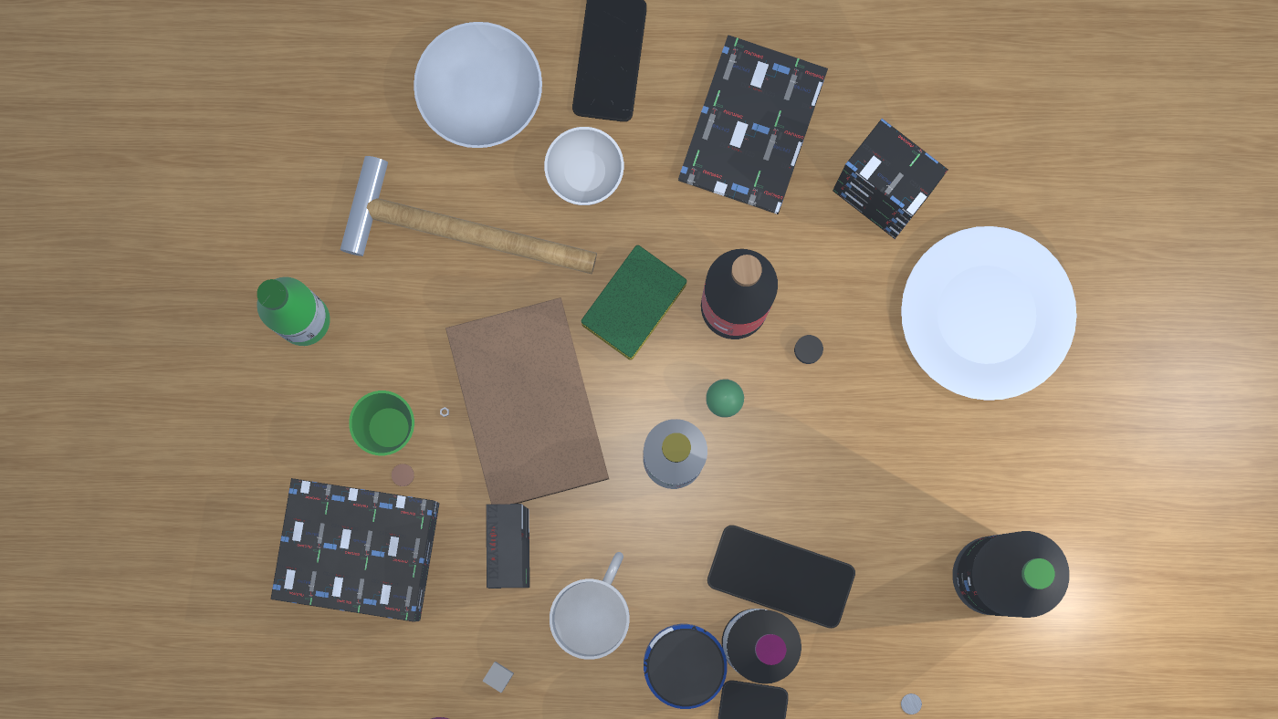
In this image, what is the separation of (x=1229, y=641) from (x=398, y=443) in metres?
0.952

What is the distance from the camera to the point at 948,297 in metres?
2.626

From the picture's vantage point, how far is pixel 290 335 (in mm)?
2513

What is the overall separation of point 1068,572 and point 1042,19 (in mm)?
674

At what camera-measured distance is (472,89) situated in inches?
104.29

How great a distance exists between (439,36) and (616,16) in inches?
7.99

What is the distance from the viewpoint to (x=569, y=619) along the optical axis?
2590 mm

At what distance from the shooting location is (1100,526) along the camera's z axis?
260.5 cm

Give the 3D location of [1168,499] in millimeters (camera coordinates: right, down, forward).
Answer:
(593, 157, 2608)

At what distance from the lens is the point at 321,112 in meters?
2.650

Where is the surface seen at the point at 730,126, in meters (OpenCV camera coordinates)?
(0.104, -0.264, 2.635)

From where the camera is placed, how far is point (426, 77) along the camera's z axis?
8.647 ft

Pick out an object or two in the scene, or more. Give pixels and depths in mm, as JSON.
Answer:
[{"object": "bottle", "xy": [675, 453], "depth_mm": 2401}, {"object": "book", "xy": [752, 124], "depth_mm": 2635}]

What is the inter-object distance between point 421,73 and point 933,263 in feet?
2.018

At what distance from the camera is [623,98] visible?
104.09 inches
